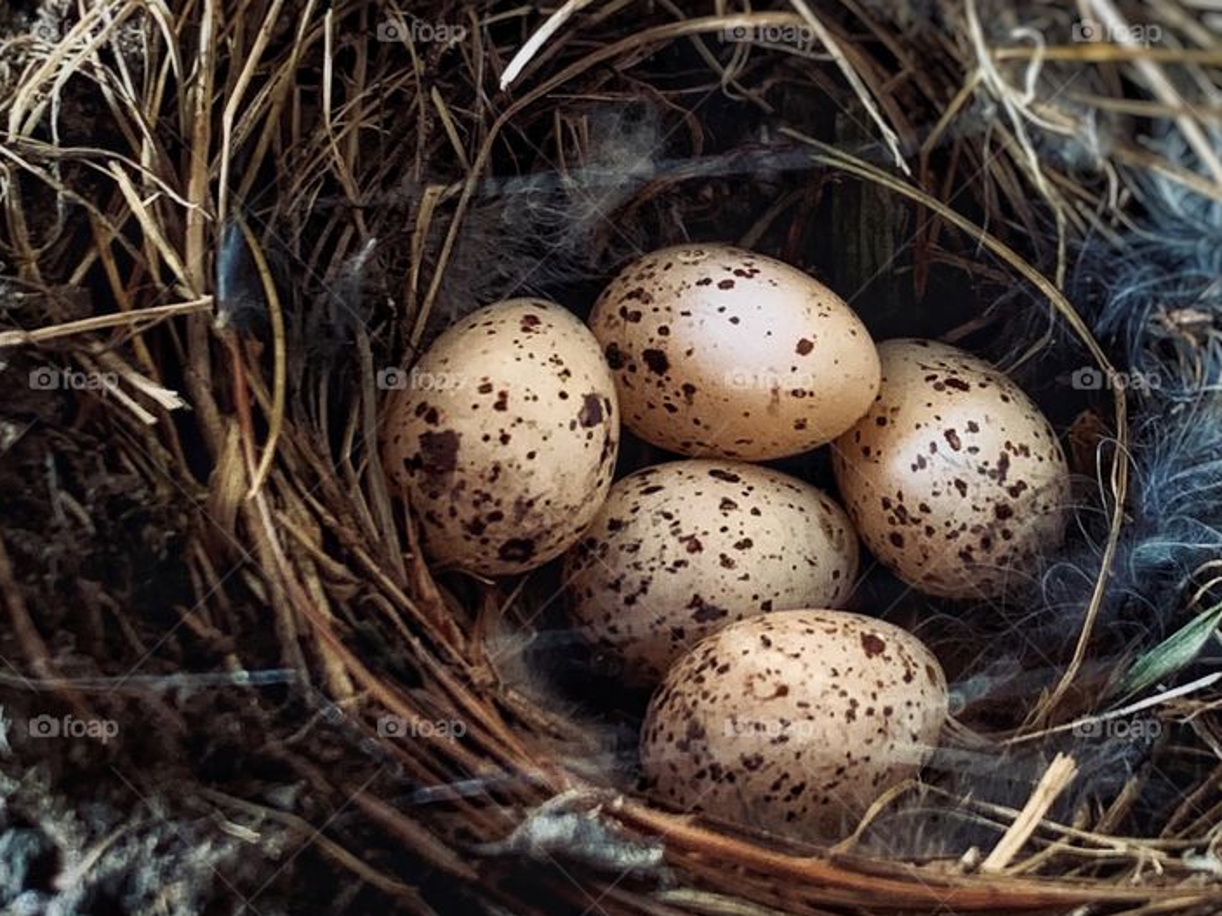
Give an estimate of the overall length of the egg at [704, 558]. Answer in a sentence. A ruler laid along the egg at [704, 558] would read about 0.019 m.
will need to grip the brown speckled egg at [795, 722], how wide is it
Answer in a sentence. The width across the brown speckled egg at [795, 722] works out to 0.014 m.
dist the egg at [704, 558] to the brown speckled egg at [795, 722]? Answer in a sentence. The egg at [704, 558] and the brown speckled egg at [795, 722] sit about 0.014 m from each other.
